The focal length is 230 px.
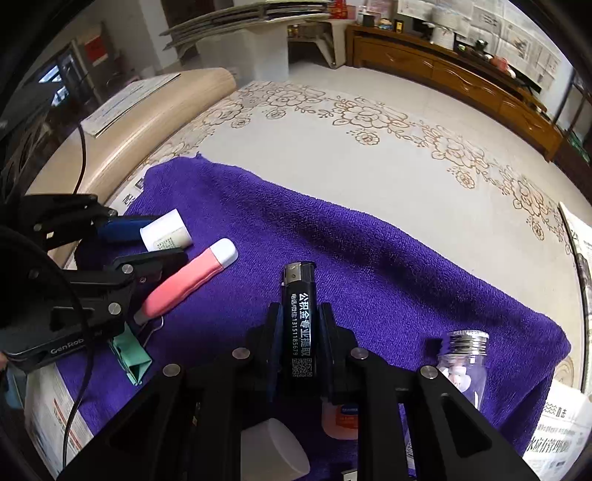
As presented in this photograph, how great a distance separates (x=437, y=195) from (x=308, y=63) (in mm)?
1962

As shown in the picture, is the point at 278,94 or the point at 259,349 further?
the point at 278,94

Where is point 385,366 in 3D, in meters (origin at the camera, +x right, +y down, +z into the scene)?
(0.030, 0.039, 0.069)

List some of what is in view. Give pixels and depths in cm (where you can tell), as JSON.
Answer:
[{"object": "clear jar", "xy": [465, 365]}, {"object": "black lighter", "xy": [300, 318], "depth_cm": 11.8}]

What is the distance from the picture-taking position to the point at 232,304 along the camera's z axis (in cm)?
13.4

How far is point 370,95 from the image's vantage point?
107.2 cm

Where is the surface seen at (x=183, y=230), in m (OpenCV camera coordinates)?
(-0.078, -0.015, 0.138)

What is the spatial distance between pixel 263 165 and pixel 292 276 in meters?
0.119

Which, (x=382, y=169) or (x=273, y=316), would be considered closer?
(x=273, y=316)

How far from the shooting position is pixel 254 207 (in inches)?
5.63

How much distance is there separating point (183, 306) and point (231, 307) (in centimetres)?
3.5

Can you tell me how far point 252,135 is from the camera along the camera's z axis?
22.3 centimetres

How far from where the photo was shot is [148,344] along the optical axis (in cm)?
12.3

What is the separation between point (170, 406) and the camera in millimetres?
46

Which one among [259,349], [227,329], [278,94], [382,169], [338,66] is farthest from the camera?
[338,66]

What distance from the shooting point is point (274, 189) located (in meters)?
0.133

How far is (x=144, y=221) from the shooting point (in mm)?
137

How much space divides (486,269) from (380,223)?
111mm
